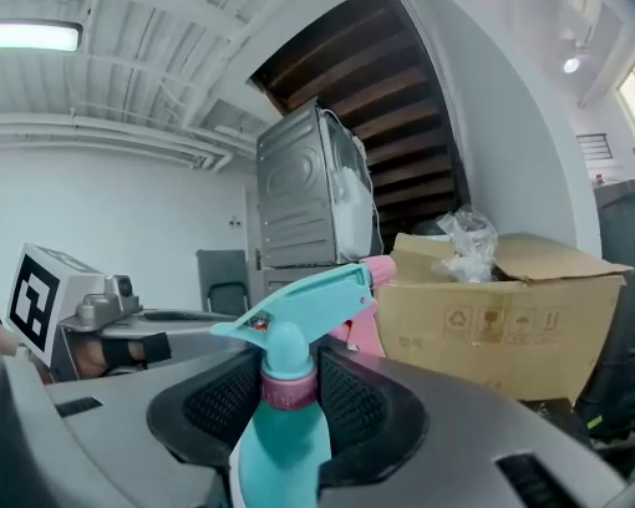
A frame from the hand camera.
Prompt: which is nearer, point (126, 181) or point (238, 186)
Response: Point (126, 181) sits closer.

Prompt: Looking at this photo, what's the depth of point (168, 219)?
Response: About 5.6 feet.

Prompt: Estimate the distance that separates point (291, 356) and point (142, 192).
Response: roughly 8.0 feet

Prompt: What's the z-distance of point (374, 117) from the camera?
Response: Depth: 4.8 feet.

